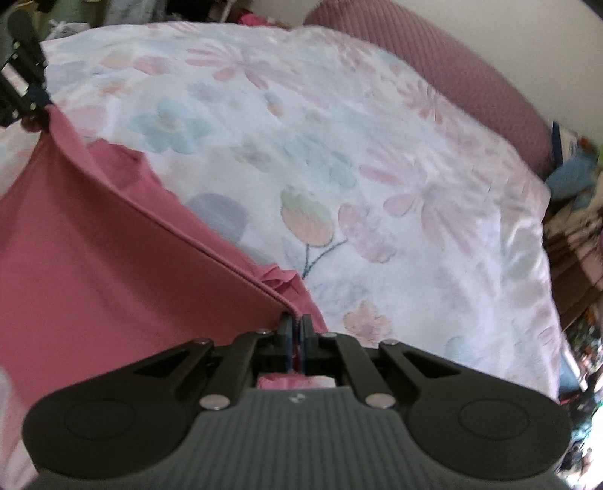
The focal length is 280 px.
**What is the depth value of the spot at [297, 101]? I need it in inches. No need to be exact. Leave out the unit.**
26

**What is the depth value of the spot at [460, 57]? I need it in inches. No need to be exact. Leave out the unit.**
48

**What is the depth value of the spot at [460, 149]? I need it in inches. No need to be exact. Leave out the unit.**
42

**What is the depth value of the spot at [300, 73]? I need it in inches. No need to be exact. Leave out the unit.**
33

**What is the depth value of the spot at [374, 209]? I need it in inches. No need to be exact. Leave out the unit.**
19

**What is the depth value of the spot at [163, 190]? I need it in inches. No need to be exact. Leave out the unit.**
13

